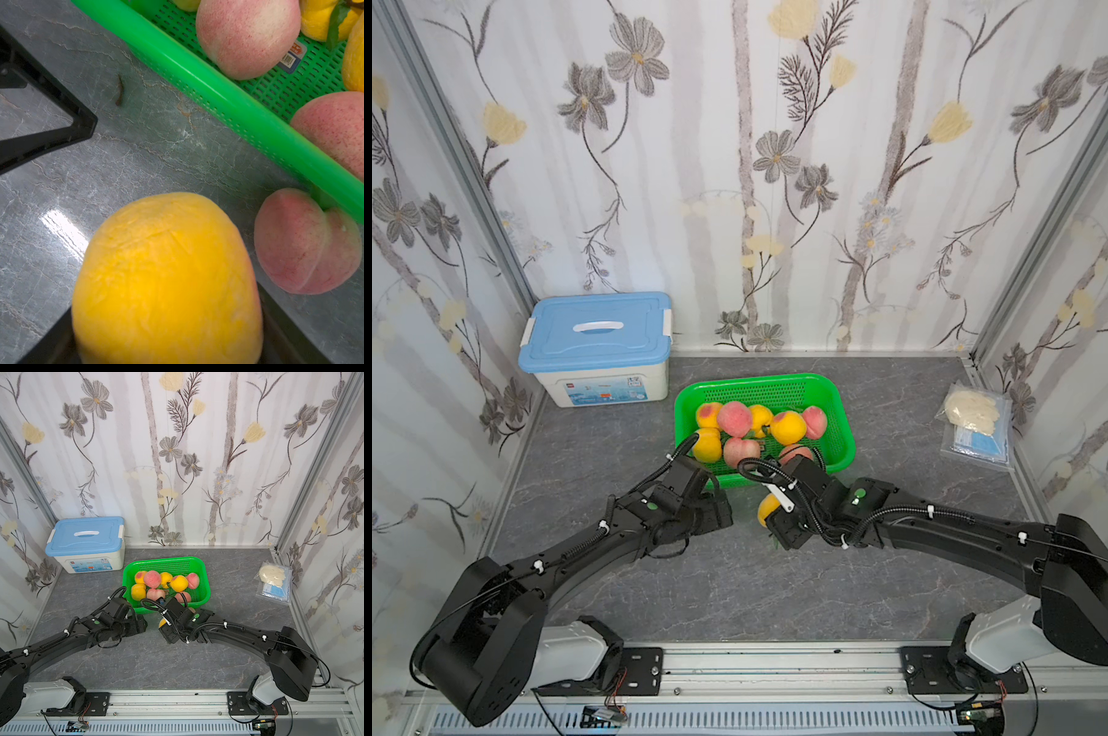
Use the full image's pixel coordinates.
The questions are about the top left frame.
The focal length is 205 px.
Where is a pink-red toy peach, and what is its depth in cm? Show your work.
Pixel: (305, 243)
Edge pixels: (284, 290), (322, 209)
Apparent span = sqrt((322 - 284)^2 + (290 - 209)^2) = 89 px
Actual span: about 6.2 cm
Distance = focal length * actual span / apparent span = 205 * 6.2 / 89 = 14.3 cm
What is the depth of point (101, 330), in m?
0.065
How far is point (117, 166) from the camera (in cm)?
20.5
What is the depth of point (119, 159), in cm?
20.6
